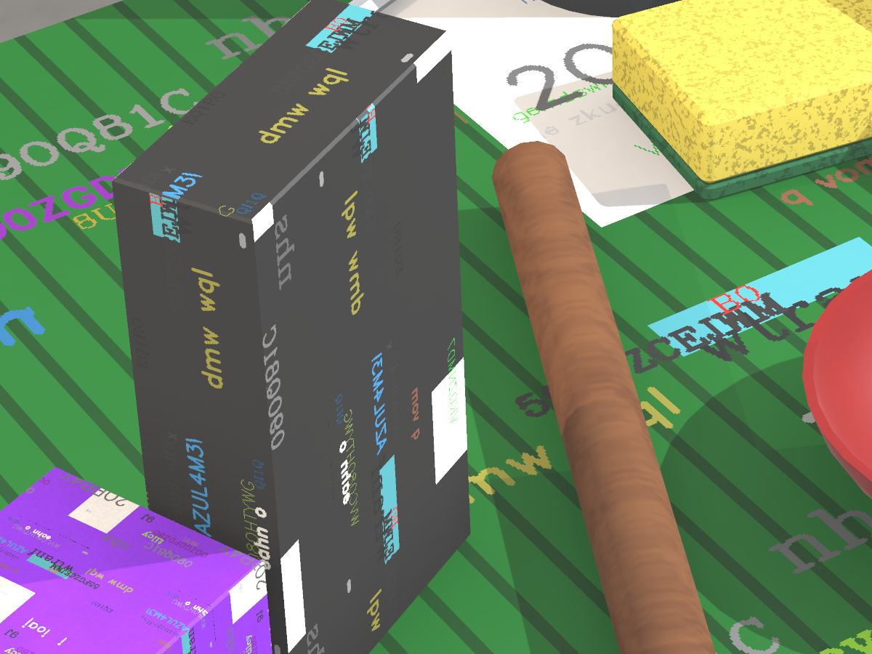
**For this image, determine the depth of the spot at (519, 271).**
106.6 cm

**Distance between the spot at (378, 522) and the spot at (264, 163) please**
13.1 cm

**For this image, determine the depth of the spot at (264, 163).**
84.4 cm

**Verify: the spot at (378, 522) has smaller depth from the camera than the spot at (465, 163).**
yes

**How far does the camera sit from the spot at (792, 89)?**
111.3 cm

